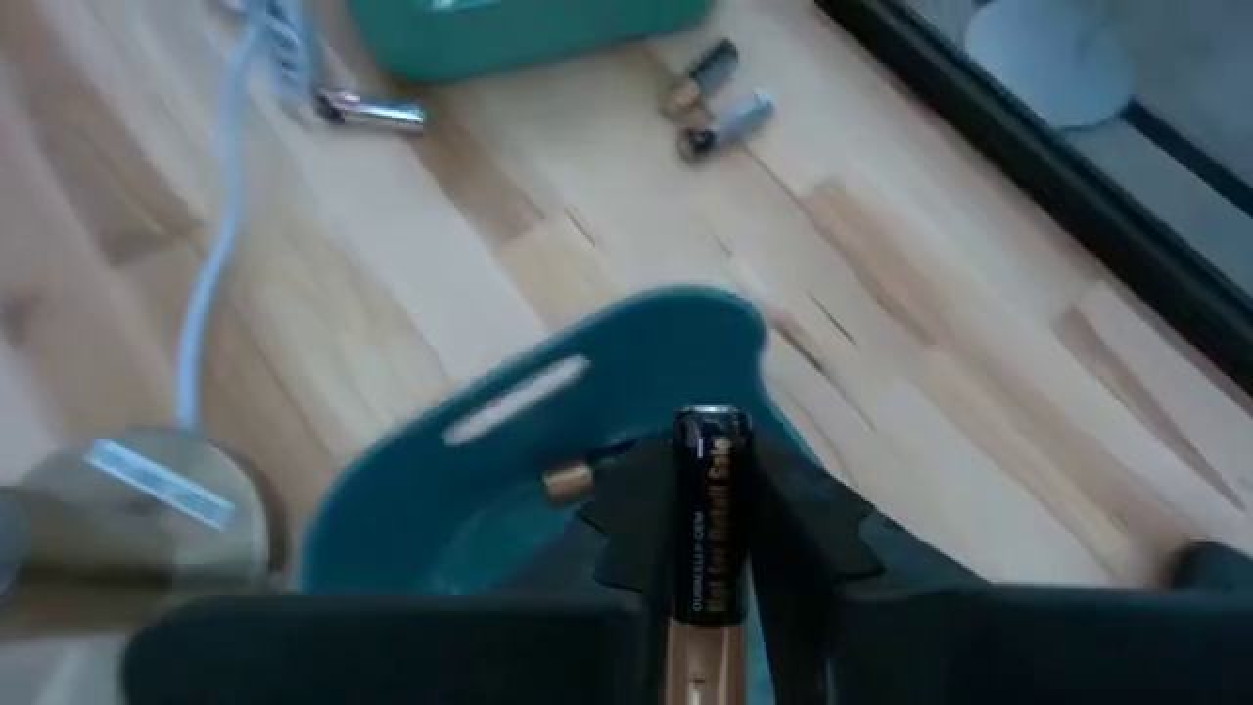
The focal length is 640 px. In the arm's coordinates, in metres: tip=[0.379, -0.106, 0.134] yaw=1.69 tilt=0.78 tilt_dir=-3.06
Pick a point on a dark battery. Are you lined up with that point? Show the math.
Dark battery: pixel (711, 441)
Where the gripper would land if it went straight down: (696, 461)
Offset right in the image ≈ 0.000 m
Offset up in the image ≈ -0.001 m
Image right, in the arm's axes = (cos(yaw), sin(yaw)) = (cos(1.69), sin(1.69)) = (-0.119, 0.993)
Image up, in the arm's axes = (-sin(yaw), cos(yaw)) = (-0.993, -0.119)
Move = offset right × image right + offset up × image up = 0.000 × (-0.119, 0.993) + (-0.001) × (-0.993, -0.119) = (0.001, 0.000) m
Target = tip + move = (0.379, -0.106) + (0.001, 0.000) = (0.380, -0.106) m
Length of the move = √(0.001² + 0.000²) = 0.001 m
Lined up (within 0.02 m)? 0.001 < 0.02, so yes
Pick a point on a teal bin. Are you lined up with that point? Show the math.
Teal bin: pixel (437, 40)
Where the gripper would land if it went straight down: (696, 461)
Offset right in the image ≈ -0.095 m
Offset up in the image ≈ 0.208 m
Image right, in the arm's axes = (cos(yaw), sin(yaw)) = (cos(1.69), sin(1.69)) = (-0.119, 0.993)
Image up, in the arm's axes = (-sin(yaw), cos(yaw)) = (-0.993, -0.119)
Move = offset right × image right + offset up × image up = -0.095 × (-0.119, 0.993) + 0.208 × (-0.993, -0.119) = (-0.195, -0.119) m
Target = tip + move = (0.379, -0.106) + (-0.195, -0.119) = (0.184, -0.225) m
Length of the move = √((-0.195)² + (-0.119)²) = 0.228 m
Lined up (within 0.02 m)? 0.228 ≥ 0.02, so no
